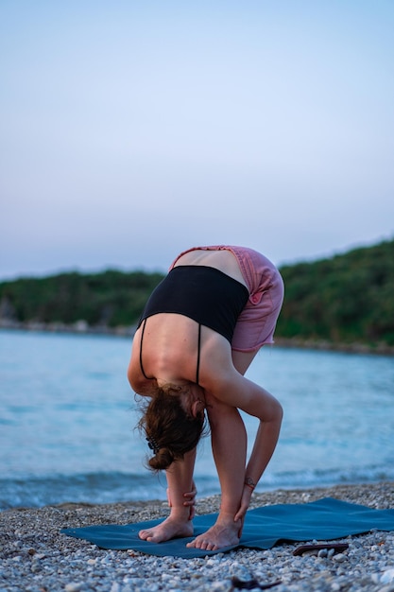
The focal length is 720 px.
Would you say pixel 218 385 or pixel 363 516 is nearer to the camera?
pixel 218 385

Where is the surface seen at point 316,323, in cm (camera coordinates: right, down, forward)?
(892, 207, 5350)

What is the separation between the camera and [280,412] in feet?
10.8

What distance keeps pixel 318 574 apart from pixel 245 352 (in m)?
1.01

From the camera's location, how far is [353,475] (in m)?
7.81

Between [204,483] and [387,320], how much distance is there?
43.6 m

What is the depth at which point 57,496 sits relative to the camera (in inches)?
241

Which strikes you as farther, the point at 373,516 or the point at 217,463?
the point at 373,516

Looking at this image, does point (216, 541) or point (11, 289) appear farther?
point (11, 289)

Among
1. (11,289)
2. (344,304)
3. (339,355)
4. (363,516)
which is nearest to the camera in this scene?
(363,516)

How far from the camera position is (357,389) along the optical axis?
741 inches

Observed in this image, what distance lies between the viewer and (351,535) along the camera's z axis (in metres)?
3.50

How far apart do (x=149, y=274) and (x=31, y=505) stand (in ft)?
218

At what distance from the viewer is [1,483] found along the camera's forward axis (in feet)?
20.8

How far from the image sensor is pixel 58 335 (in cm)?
6222

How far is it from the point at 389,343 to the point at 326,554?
4647 cm

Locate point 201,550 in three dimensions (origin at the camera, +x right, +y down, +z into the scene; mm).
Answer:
(20, 1096, 3098)

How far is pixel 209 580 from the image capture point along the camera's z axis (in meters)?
2.60

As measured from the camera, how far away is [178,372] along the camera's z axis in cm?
304

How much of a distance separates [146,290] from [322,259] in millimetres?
17847

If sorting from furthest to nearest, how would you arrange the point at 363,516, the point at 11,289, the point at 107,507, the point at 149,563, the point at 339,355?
1. the point at 11,289
2. the point at 339,355
3. the point at 107,507
4. the point at 363,516
5. the point at 149,563

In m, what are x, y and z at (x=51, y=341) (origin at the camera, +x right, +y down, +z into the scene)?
(-9.23, 2.91, 45.66)

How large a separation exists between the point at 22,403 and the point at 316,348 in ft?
126
